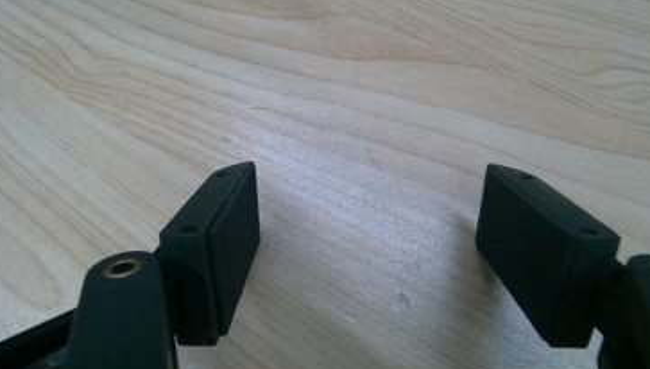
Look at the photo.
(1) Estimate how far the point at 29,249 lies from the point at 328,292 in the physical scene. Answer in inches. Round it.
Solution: 3 inches.
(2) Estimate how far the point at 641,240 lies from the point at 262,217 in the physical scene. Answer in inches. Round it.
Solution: 4 inches.
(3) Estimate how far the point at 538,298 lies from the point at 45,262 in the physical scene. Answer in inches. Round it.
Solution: 5 inches.
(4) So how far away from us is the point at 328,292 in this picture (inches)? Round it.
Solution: 4 inches.
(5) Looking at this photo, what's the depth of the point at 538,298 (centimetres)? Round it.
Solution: 7 centimetres.
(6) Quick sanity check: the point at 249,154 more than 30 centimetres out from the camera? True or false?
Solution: False.
